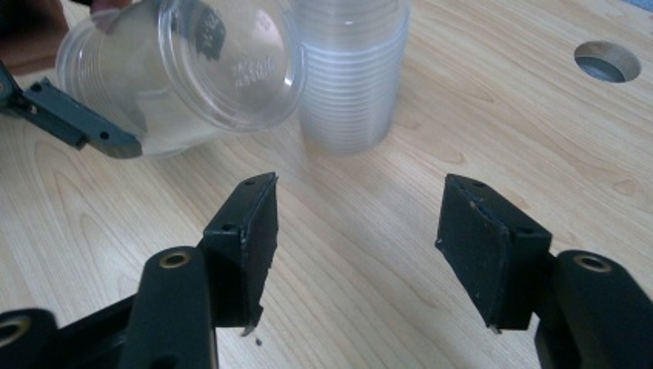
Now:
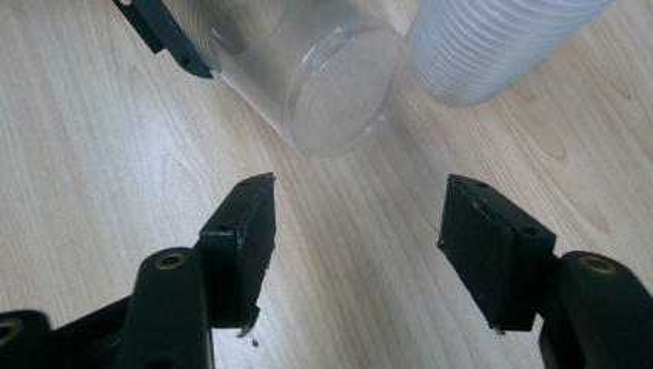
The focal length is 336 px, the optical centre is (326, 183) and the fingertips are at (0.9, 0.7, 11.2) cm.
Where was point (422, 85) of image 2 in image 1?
[325, 147]
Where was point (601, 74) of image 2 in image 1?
[463, 92]
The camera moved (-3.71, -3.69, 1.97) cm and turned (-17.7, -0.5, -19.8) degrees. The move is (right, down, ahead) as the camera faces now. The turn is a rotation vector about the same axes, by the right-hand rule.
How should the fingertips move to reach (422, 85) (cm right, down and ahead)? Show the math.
Match in image 1: (325, 147)
Lens distortion: small
Without the rotation = (325, 147) rotated by (17.7, 0.5, 19.8) degrees = (360, 39)
Disparity in x = 360 − 422 = -62 px
Pixels from centre = 360 − 326 = 34 px
Depth = (focal length × move right − pixels from centre × move ahead) ÷ disparity = (336 × (-3.71) − 34 × 1.97) ÷ (-62) = (-1246.56 − 66.98) ÷ (-62) = -1313.54 ÷ (-62) = 21.2 cm
Right of the camera = (x − centre x) × depth ÷ focal length = (422 − 326) × 21.2 ÷ 336 = 6.1 cm
Down from the camera = (y − centre y) × depth ÷ focal length = (85 − 183) × 21.2 ÷ 336 = -6.2 cm
From the fingertips = (right, down, depth) − fingertips = (6.1, -6.2, 21.2) − (0.9, 0.7, 11.2) = (5.2, -6.9, 10.0) cm
Would the fingertips close on that exact spot? no
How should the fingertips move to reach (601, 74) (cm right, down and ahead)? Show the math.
Match in image 1: (463, 92)
Lens distortion: small
Without the rotation = (463, 92) rotated by (17.7, 0.5, 19.8) degrees = (528, 31)
Disparity in x = 528 − 601 = -73 px
Pixels from centre = 528 − 326 = 202 px
Depth = (focal length × move right − pixels from centre × move ahead) ÷ disparity = (336 × (-3.71) − 202 × 1.97) ÷ (-73) = (-1246.56 − 397.94) ÷ (-73) = -1644.5 ÷ (-73) = 22.5 cm
Right of the camera ≈ 18.6 cm
Down from the camera ≈ -7.5 cm
From the fingertips = (right, down, depth) − fingertips = (18.6, -7.5, 22.5) − (0.9, 0.7, 11.2) = (17.7, -8.2, 11.3) cm
Would the fingertips close on that exact spot? no
